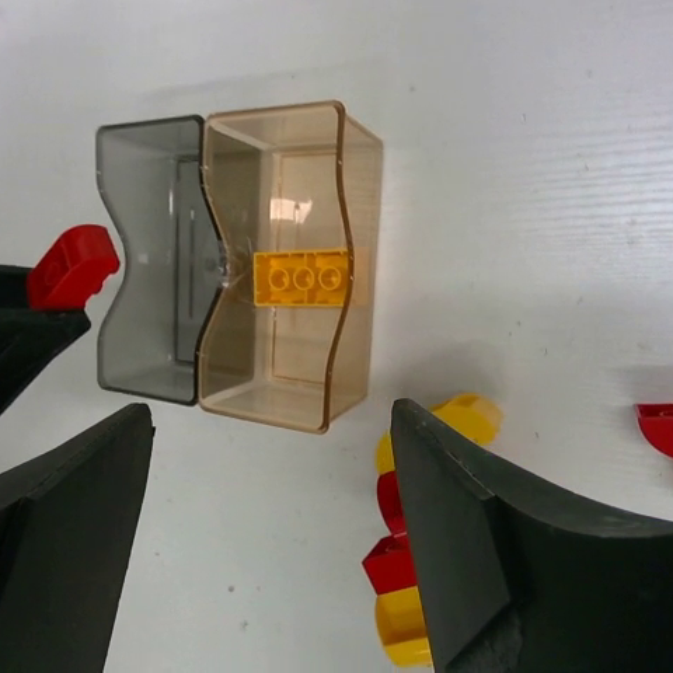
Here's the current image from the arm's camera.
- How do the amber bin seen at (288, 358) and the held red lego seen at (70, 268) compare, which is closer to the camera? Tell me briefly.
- Should be the held red lego.
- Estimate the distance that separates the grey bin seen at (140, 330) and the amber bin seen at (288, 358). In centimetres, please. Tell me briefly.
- Looks like 10.2 centimeters.
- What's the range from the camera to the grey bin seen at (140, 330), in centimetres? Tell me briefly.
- About 37.3 centimeters from the camera.
